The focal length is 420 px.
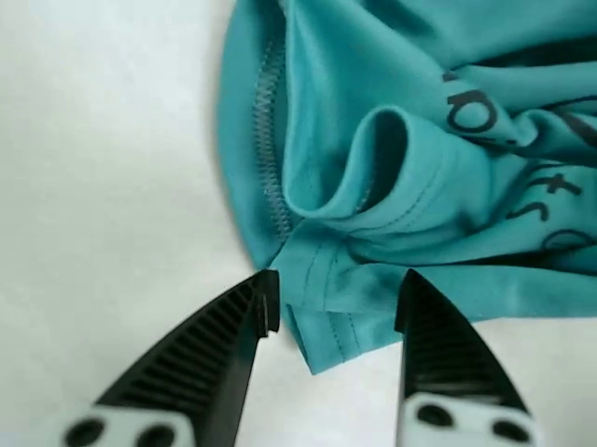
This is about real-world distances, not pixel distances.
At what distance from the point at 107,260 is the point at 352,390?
11.2cm

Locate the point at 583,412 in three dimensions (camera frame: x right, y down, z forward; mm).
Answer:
(119, 80, 175)

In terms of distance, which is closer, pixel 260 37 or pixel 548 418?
pixel 260 37

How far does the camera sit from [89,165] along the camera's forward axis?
152 mm

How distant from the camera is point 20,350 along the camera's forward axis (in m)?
0.177

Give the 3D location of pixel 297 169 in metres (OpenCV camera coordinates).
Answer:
(-0.001, -0.017, 0.142)

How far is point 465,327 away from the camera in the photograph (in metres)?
0.101

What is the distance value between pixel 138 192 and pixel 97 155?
0.061 ft

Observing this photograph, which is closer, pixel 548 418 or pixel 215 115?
pixel 215 115

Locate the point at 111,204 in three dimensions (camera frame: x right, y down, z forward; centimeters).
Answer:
(-6.9, -0.6, 15.6)

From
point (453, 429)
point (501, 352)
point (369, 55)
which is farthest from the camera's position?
point (501, 352)

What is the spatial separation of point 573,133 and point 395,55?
6.2 centimetres

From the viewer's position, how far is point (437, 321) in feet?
0.342

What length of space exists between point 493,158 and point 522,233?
0.087 feet

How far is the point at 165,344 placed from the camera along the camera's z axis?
3.78 inches

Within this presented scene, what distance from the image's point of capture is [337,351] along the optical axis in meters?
0.168

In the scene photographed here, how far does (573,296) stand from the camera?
13.7 centimetres

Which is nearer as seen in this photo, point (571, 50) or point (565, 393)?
point (571, 50)

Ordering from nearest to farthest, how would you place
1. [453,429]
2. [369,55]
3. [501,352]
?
[453,429] < [369,55] < [501,352]

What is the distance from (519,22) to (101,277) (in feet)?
0.562

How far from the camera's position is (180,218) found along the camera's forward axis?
0.157 metres

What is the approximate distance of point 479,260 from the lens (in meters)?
0.146

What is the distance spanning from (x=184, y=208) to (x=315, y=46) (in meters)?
0.073
